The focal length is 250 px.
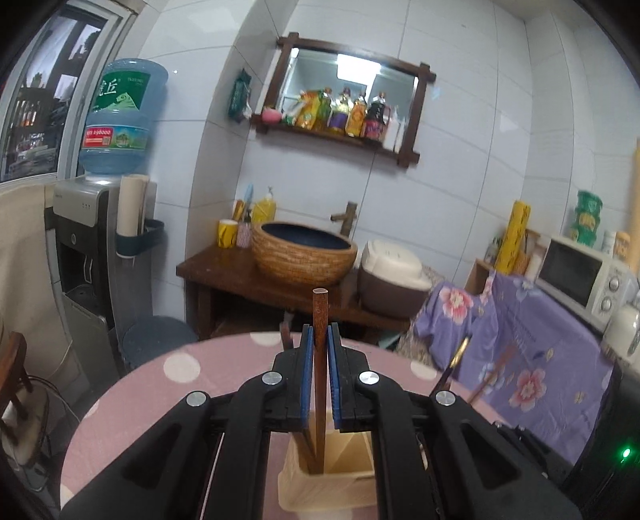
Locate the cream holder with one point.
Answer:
(326, 486)

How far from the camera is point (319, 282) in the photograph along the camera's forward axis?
78.5cm

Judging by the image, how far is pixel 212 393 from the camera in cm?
32.8

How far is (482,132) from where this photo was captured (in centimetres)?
91.4

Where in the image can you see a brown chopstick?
(319, 316)

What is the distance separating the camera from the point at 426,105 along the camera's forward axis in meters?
0.904

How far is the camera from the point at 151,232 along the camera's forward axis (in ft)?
2.023

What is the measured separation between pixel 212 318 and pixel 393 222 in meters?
0.876

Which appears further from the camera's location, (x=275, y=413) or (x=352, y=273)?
(x=352, y=273)

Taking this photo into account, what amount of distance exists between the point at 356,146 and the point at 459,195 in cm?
56.5

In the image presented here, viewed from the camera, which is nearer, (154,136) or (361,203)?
(154,136)

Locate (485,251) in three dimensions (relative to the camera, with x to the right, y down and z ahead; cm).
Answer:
(89.7, -9.1, 112.1)

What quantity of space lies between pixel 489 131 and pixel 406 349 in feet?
3.818

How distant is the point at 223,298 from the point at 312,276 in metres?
0.381

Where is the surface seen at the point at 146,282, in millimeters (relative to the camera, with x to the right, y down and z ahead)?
(-669, 54, 774)

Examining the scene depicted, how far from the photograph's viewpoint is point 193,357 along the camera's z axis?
389mm

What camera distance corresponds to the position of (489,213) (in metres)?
1.054

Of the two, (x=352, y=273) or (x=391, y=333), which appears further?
(x=352, y=273)

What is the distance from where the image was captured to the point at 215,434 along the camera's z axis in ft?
0.198
